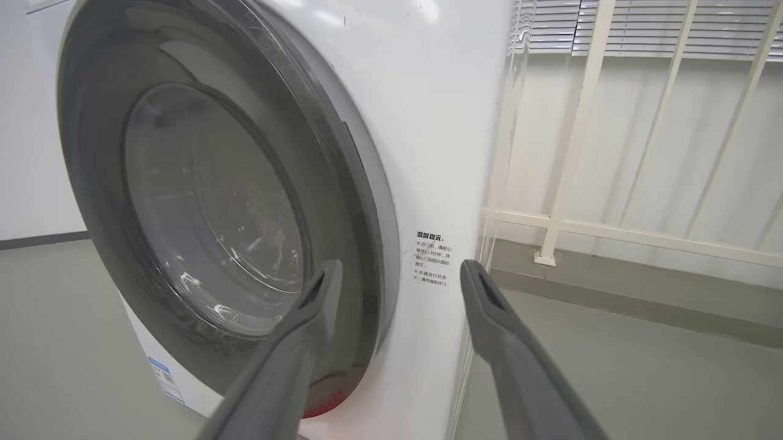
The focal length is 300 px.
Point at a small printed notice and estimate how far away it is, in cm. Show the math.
Position in the image: (433, 267)
Edges: (413, 259), (451, 259)
Size in pixels = 451 - 413 = 38 px
Real size ≈ 3.0 cm
Depth = focal length · real size / size in pixels = 300 · 3.0 / 38 = 23.7 cm
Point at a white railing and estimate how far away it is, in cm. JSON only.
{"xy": [553, 222], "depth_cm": 99.5}
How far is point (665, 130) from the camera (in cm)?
82.5
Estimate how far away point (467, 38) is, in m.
0.180
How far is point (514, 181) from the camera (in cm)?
102.9
